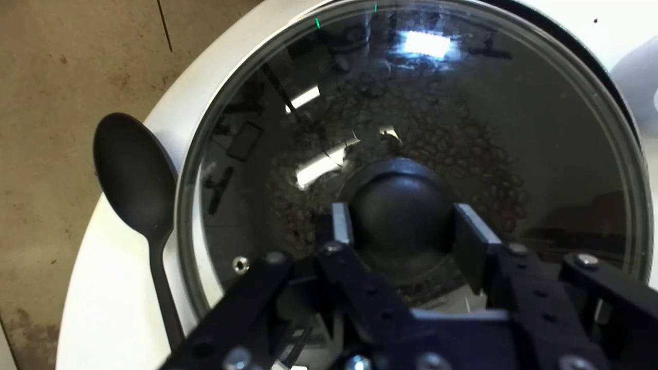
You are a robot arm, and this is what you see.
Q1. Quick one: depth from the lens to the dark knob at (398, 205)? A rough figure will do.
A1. 6 in.

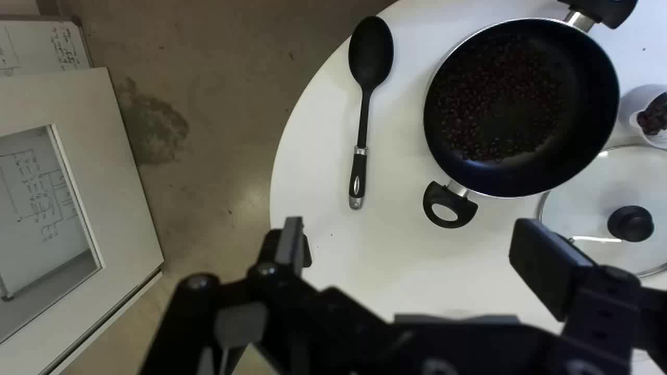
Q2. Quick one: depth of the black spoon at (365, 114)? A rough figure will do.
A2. 26 in.

